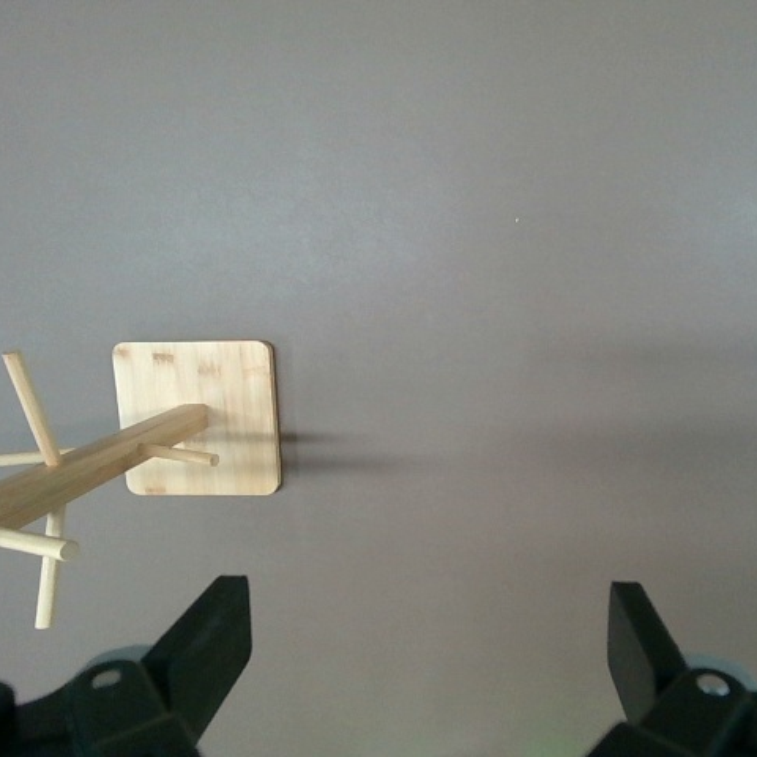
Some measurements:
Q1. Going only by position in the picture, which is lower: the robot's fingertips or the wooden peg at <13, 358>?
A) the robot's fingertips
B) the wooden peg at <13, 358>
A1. A

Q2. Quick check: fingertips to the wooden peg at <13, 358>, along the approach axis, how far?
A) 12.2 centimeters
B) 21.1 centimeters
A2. B

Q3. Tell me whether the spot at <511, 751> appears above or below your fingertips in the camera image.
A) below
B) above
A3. A

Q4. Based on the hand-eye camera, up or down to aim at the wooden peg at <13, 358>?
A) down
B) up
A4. B

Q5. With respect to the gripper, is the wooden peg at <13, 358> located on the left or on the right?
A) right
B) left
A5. B

